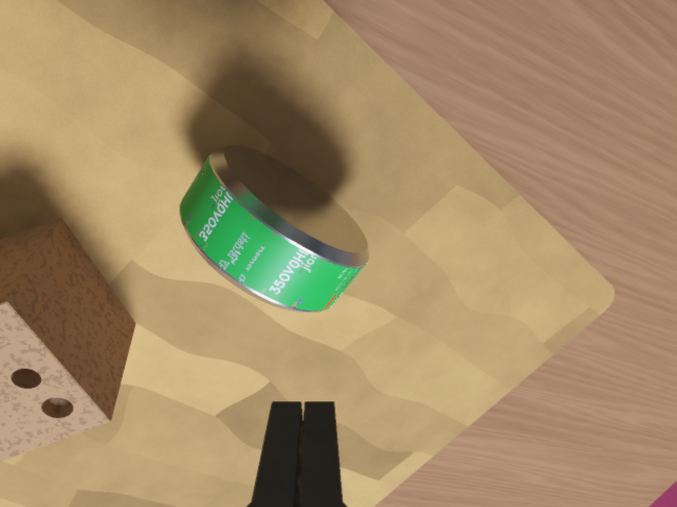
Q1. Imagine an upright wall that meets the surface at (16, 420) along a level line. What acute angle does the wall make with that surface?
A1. ~90 deg

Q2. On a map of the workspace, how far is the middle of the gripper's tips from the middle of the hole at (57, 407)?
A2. ~117 mm

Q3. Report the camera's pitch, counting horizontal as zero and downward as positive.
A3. ~58 deg

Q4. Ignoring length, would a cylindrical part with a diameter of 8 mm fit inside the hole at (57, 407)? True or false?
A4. true

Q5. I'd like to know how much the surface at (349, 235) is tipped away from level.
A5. ~90 deg

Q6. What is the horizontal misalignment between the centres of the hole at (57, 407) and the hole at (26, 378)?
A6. ~20 mm

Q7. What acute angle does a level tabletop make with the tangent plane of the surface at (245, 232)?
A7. ~31 deg

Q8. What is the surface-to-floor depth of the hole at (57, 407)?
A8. ~7 mm

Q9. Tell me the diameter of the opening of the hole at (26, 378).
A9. ~11 mm

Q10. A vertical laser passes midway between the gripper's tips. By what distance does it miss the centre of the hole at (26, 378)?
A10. ~115 mm

